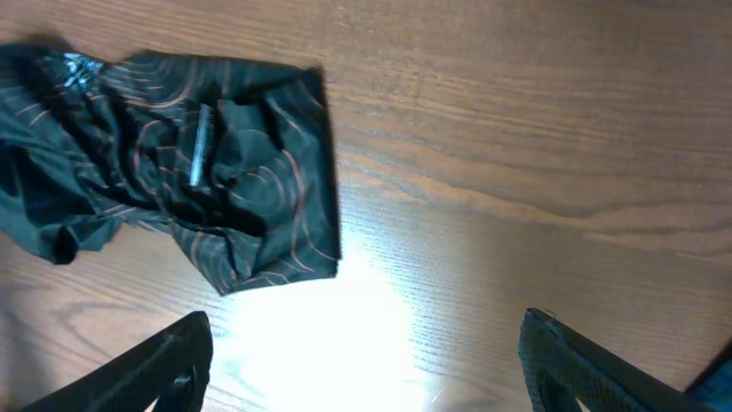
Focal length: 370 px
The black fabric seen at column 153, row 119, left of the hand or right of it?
I'd say left.
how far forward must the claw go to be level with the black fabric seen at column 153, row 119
I'd say 28 centimetres.
